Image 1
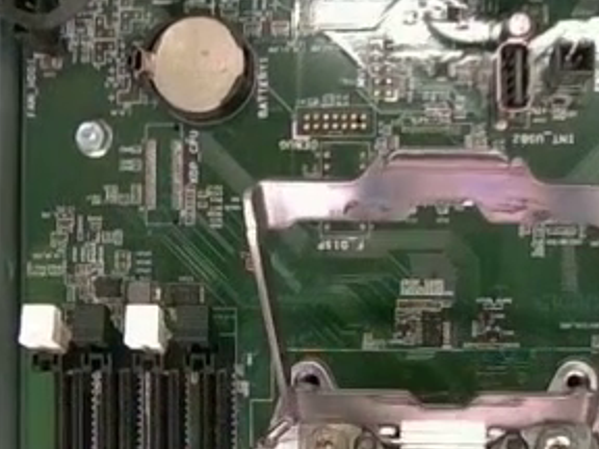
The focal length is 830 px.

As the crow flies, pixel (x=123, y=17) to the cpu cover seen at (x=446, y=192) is 7.9 centimeters.
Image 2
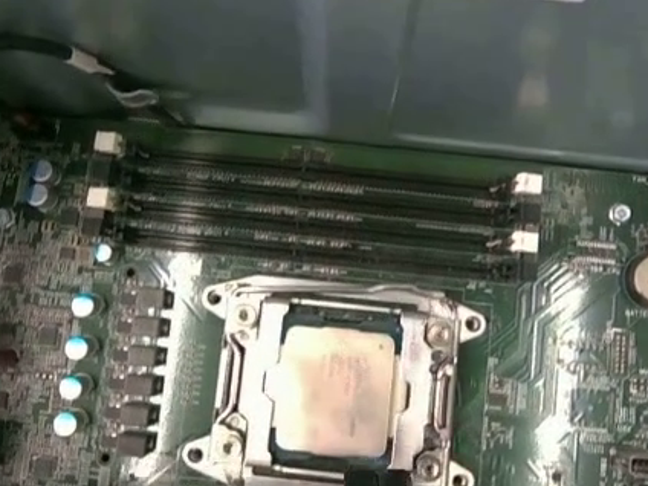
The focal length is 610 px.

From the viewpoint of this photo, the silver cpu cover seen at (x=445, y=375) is 21.0 centimeters away.
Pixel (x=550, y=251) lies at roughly 22.2 centimeters from the camera.
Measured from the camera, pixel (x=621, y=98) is 17.1 centimeters away.
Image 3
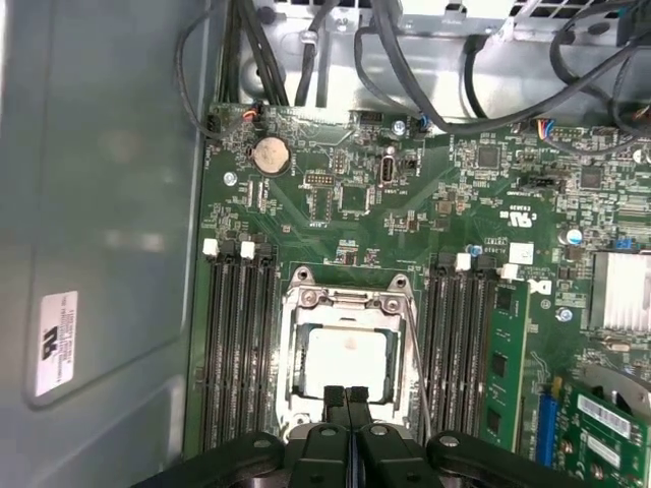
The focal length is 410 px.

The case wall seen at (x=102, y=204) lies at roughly 14.4 centimeters from the camera.
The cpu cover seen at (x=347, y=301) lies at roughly 22.5 centimeters from the camera.
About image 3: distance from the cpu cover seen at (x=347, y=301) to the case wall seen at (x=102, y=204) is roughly 13.1 centimeters
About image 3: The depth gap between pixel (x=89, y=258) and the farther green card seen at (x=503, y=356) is 6.7 centimeters.
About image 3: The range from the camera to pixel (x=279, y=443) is 10.8 centimeters.
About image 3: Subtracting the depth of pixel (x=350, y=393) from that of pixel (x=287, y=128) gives 8.4 centimeters.
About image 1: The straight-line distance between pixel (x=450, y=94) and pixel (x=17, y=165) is 9.4 centimeters.
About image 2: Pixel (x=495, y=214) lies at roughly 21.9 centimeters from the camera.
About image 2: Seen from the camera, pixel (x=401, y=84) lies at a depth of 18.0 centimeters.
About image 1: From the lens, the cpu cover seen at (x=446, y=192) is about 17.0 centimeters away.
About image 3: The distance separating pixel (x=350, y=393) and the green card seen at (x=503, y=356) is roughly 10.1 centimeters.
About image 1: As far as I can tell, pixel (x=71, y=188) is 18.6 centimeters from the camera.
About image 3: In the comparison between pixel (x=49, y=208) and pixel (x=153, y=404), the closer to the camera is pixel (x=49, y=208).
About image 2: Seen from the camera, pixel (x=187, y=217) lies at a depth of 22.4 centimeters.
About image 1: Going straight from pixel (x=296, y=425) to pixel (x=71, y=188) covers 7.0 centimeters.
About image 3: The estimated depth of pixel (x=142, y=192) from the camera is 17.3 centimeters.
